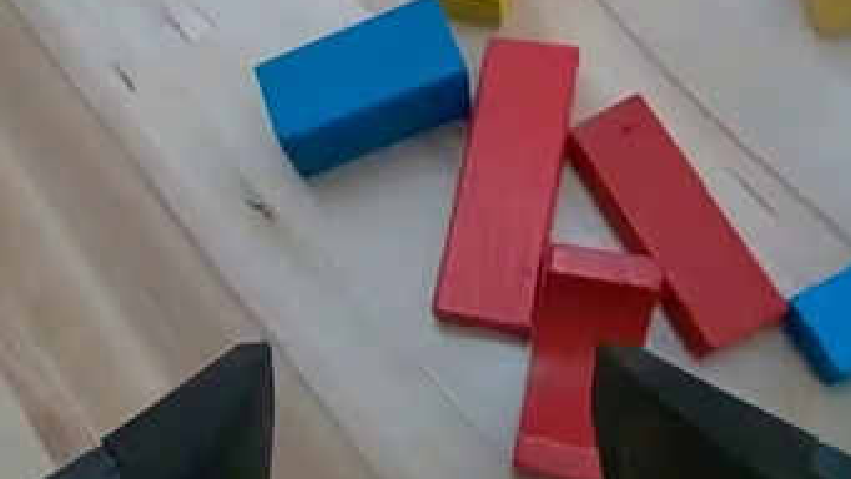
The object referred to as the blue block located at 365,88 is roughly 2.4 inches long.
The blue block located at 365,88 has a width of 1.5 inches.
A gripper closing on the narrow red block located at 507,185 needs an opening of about 1.1 inches.
